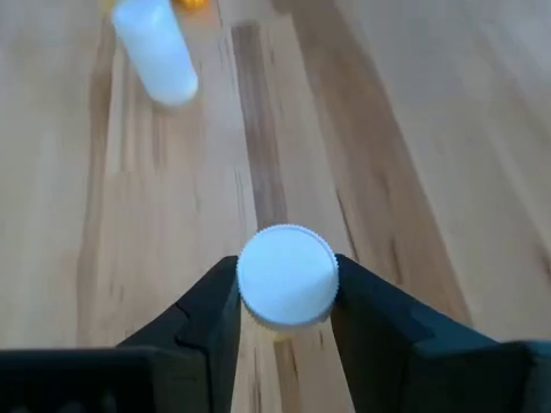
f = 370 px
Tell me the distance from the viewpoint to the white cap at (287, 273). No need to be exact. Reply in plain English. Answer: The white cap at (287, 273) sits 4 in from the camera.
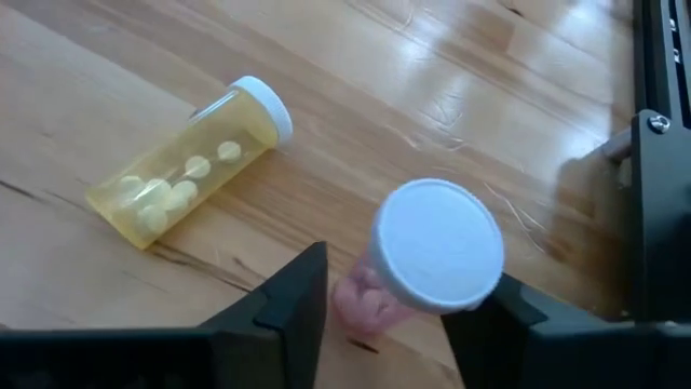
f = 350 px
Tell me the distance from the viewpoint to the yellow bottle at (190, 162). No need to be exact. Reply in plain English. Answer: The yellow bottle at (190, 162) sits 5 in from the camera.
